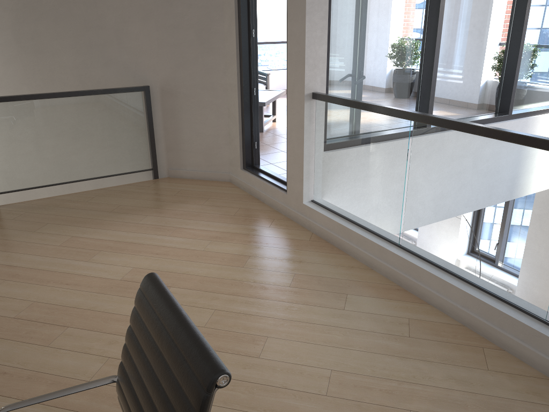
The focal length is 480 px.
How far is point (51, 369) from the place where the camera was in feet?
7.78

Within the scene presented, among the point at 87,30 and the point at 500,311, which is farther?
the point at 87,30

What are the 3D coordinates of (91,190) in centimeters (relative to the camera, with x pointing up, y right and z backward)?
(16, -188, -490)

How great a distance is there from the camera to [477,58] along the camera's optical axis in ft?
15.6

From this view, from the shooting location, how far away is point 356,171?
134 inches

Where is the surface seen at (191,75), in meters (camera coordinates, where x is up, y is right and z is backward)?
(1.32, -0.84, -4.83)

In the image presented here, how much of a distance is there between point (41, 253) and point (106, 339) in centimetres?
134

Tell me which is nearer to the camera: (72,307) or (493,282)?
(493,282)

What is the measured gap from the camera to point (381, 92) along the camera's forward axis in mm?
4239

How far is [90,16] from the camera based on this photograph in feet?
16.0

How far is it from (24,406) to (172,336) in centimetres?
52

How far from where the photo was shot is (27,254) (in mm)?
3556

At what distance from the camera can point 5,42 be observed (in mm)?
5219

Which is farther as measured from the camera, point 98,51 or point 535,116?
point 535,116

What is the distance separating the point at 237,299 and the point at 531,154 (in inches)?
71.3

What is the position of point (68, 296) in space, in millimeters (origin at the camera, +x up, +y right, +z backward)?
(-573, -1301, -3000)

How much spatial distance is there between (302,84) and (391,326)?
1919 mm

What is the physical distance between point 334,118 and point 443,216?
1149mm

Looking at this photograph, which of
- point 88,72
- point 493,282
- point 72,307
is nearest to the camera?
point 493,282

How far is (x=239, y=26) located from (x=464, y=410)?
3604 millimetres

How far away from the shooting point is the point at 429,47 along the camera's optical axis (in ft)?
14.1

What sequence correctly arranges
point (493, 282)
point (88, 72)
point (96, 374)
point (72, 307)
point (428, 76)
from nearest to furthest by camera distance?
1. point (96, 374)
2. point (493, 282)
3. point (72, 307)
4. point (428, 76)
5. point (88, 72)

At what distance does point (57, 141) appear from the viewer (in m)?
4.63
